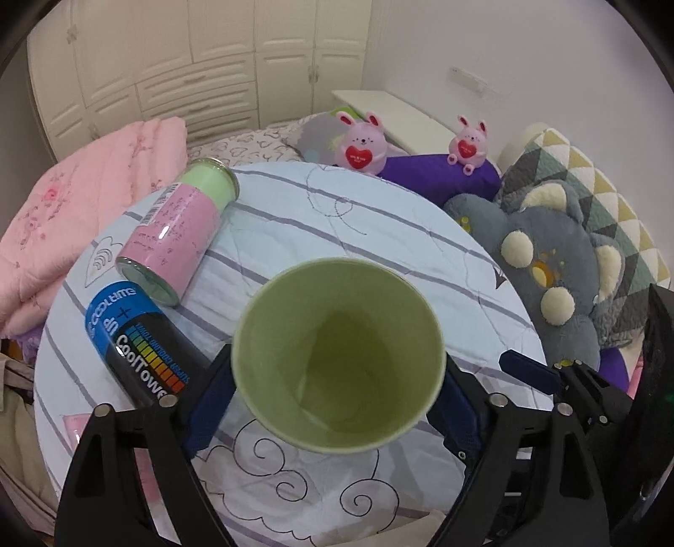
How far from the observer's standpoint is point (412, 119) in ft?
3.475

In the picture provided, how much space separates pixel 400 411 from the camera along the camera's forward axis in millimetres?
99

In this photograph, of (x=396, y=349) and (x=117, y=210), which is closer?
(x=396, y=349)

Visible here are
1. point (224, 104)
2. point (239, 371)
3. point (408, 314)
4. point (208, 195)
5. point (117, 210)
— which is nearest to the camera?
point (239, 371)

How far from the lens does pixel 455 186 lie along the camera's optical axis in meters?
0.603

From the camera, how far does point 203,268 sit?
0.217 meters

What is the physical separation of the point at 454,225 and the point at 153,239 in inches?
11.86

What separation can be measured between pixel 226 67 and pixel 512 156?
1611 mm

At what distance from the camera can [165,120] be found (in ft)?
3.105

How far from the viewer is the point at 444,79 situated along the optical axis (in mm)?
914

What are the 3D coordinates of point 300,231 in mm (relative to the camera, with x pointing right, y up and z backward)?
(-30, 44, -248)

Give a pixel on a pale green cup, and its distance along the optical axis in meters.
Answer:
[337, 358], 0.157 meters

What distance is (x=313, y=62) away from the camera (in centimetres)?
130.2

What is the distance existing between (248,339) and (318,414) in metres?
0.085

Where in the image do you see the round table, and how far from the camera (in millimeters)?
[379, 236], 251 millimeters

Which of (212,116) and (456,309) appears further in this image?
(212,116)

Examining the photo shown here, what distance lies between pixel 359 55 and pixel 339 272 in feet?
6.582

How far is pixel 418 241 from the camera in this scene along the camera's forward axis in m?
0.252

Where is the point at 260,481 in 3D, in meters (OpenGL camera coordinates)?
(-0.047, -0.134, -0.127)
